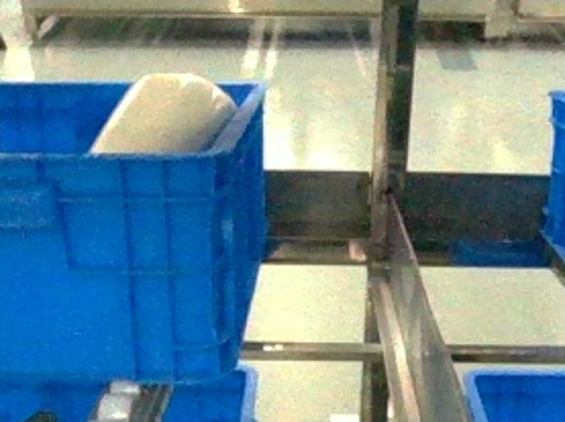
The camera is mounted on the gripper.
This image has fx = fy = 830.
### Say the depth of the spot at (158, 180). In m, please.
It's about 0.532 meters away.

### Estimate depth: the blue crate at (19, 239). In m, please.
It's about 0.544 meters away.

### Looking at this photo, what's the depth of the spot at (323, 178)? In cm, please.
Depth: 94.5 centimeters.

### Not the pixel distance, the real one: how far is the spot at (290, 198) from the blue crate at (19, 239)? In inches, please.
~17.6 inches

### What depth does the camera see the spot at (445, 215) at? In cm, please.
I'd estimate 94.0 centimeters.

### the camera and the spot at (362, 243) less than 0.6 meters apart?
no

